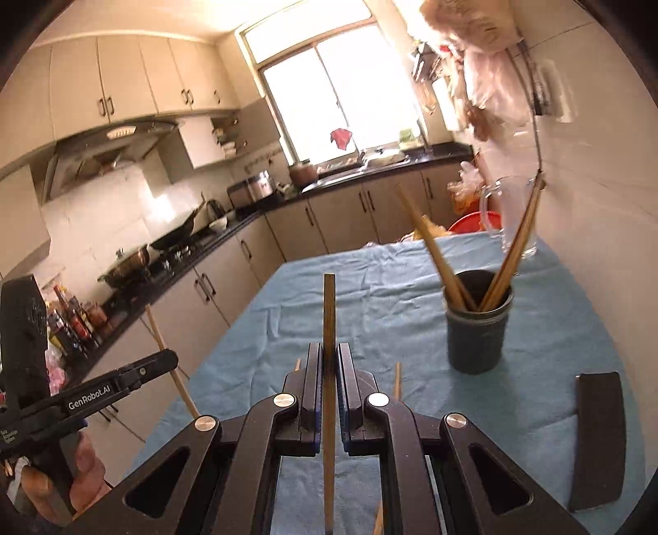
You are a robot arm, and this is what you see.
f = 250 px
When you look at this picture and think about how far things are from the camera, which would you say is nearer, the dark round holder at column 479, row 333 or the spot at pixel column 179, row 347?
dark round holder at column 479, row 333
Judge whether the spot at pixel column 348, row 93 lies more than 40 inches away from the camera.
yes
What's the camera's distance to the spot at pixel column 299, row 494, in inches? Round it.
8
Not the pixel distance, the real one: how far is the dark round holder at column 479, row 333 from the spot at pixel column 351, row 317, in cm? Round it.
24
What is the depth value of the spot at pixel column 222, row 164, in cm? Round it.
200
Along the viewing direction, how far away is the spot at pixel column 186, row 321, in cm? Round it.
105
